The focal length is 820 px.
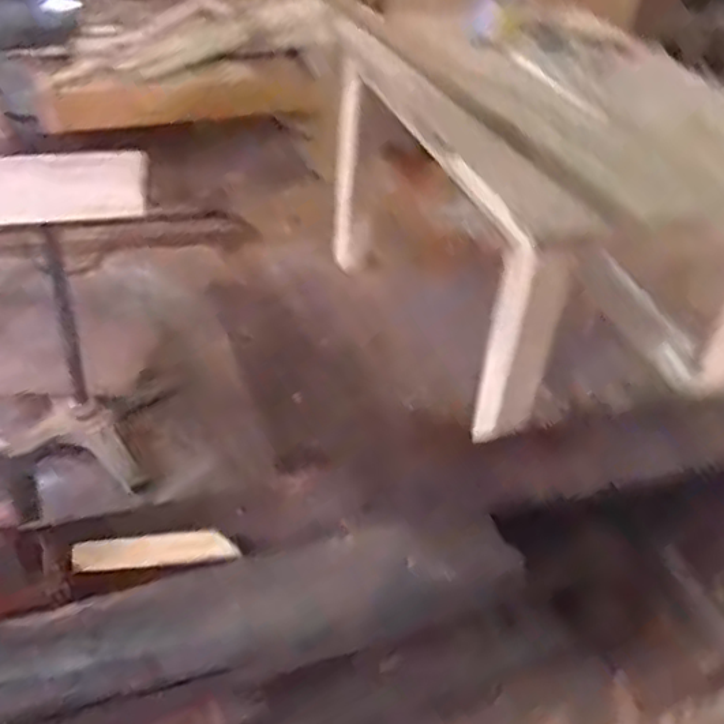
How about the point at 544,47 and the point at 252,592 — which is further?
the point at 544,47

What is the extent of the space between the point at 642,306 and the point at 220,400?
45.94 inches

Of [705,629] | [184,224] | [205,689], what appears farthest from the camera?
[184,224]

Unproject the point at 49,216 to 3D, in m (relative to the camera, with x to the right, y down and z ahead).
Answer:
(-0.470, -0.219, 1.221)

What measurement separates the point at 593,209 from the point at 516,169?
0.750 ft

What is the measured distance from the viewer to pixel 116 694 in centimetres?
133.6

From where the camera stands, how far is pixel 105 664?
4.381ft

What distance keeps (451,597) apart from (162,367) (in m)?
1.045

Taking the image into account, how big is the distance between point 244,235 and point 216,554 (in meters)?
1.581

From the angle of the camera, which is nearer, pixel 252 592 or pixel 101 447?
pixel 252 592

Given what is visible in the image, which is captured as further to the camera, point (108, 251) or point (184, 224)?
point (184, 224)

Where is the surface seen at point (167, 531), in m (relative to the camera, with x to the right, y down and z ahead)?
(-0.374, 0.324, 1.569)

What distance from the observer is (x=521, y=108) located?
79.79 inches

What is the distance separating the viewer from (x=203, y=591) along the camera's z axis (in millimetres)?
1461

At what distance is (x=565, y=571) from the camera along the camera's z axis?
167.1 centimetres

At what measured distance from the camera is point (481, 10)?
2.205 meters

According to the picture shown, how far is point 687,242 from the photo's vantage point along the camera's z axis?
208.2 centimetres

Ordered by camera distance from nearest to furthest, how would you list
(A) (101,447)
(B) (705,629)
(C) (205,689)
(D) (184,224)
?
(C) (205,689) < (B) (705,629) < (A) (101,447) < (D) (184,224)

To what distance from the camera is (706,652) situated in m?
1.716

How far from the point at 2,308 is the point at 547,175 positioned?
63.99 inches

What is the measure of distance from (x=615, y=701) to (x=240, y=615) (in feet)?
2.376

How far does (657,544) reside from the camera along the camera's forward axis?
1777 mm

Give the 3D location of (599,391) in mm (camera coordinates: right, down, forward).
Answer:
(679, 86, 2365)
